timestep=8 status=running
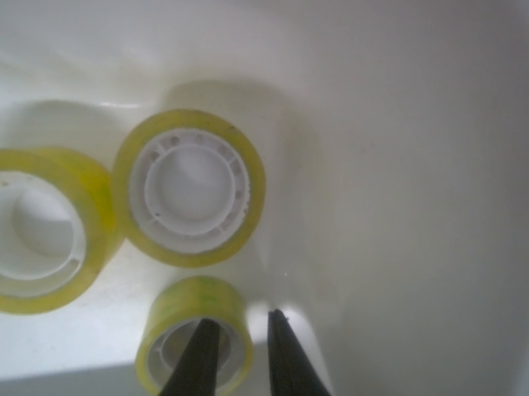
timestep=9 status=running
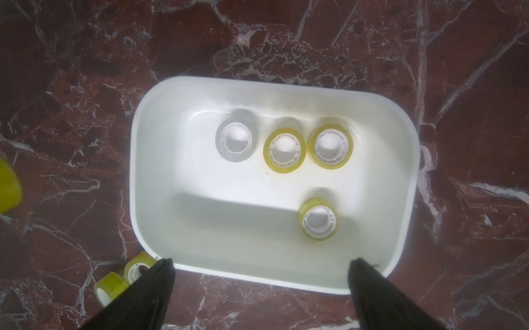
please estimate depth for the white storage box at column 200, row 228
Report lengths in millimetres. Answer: 228
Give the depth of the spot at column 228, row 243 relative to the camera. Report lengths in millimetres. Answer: 212
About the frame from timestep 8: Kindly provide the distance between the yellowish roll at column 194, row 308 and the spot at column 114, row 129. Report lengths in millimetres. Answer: 64
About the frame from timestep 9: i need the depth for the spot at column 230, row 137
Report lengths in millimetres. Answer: 211
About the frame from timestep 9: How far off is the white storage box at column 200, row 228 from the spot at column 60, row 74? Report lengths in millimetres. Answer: 253
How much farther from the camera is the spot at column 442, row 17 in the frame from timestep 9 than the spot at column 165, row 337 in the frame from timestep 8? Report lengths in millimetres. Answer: 118
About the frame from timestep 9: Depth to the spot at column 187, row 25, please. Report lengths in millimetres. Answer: 216
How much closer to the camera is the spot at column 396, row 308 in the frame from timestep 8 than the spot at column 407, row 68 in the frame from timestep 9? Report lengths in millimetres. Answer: 79
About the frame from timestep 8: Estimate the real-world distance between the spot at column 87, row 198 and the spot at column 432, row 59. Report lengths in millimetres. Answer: 132
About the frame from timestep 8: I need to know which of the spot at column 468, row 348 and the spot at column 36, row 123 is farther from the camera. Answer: spot at column 468, row 348
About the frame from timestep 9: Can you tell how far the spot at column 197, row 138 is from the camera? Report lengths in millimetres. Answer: 225
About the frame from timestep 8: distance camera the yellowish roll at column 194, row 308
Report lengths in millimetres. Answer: 78
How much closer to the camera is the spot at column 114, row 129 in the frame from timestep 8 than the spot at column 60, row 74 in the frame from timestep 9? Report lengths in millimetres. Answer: 164
